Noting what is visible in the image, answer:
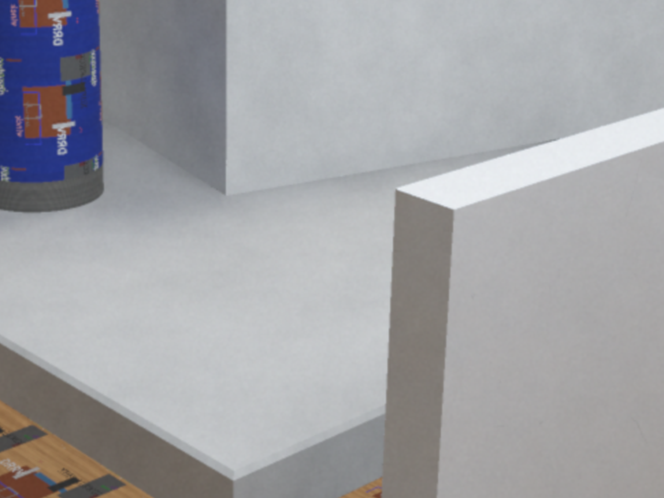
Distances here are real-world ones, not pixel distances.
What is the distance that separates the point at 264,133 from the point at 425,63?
99 mm

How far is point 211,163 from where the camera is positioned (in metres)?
0.730

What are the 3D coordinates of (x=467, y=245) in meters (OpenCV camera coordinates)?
(0.034, -0.001, 0.367)

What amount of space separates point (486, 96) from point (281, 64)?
0.133 metres

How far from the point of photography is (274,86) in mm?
716

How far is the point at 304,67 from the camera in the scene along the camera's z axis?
28.41 inches

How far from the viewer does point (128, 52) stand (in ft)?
2.605

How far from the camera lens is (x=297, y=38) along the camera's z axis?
71.4 cm

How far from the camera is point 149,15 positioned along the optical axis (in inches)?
30.00

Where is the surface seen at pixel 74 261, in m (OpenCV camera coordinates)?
(-0.112, 0.006, 0.637)

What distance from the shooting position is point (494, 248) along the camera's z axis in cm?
37.5

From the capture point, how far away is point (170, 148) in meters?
0.768

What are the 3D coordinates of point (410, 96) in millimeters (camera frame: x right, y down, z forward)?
(41, -80, 762)

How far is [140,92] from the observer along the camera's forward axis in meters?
0.789
